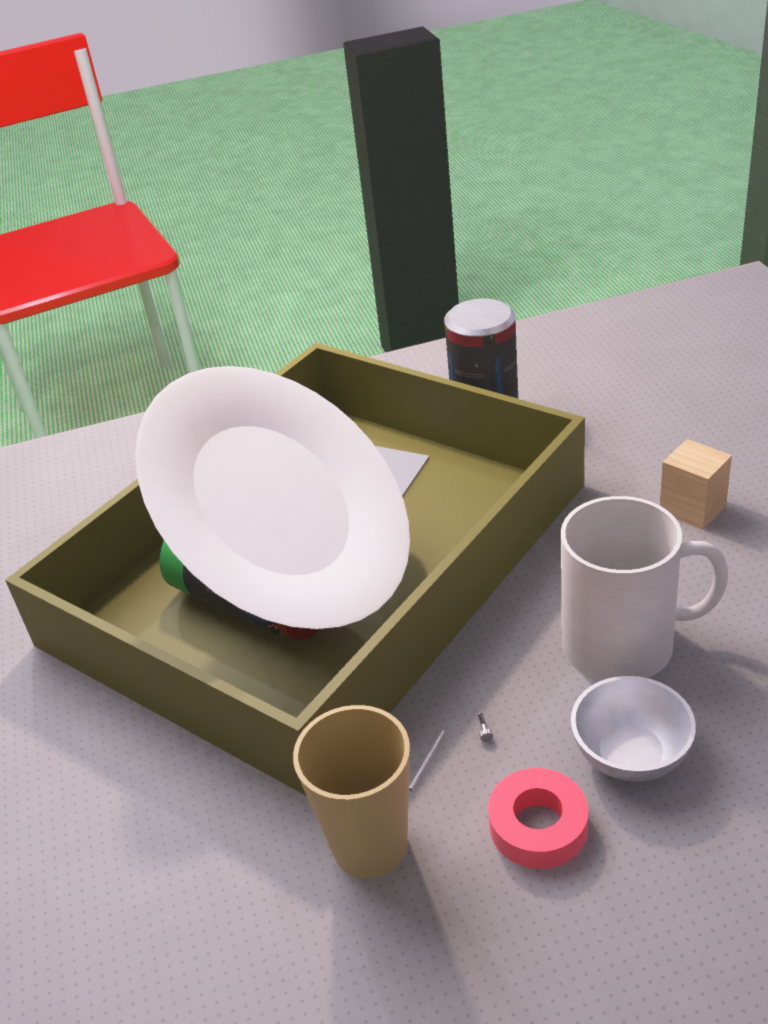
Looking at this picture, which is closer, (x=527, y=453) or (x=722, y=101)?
(x=527, y=453)

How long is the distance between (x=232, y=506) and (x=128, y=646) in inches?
5.07

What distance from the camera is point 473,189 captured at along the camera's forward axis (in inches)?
143.11

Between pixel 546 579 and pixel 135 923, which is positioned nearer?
pixel 135 923

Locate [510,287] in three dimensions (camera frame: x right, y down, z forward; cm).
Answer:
(35.7, -63.3, 307.9)

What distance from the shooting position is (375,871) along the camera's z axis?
2.292 feet

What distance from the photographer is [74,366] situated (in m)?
2.997

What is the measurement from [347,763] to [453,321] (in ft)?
1.506

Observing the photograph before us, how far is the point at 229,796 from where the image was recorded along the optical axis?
0.767 m

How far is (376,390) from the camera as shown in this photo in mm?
1075

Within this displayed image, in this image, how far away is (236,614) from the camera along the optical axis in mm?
873

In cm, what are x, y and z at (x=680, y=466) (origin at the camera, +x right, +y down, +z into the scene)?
(24.8, -3.8, 91.3)

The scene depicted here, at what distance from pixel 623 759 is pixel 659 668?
90mm

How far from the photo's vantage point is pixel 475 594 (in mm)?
871

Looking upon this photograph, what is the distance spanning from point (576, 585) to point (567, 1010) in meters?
0.277

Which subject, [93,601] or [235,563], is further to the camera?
[93,601]

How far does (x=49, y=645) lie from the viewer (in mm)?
886
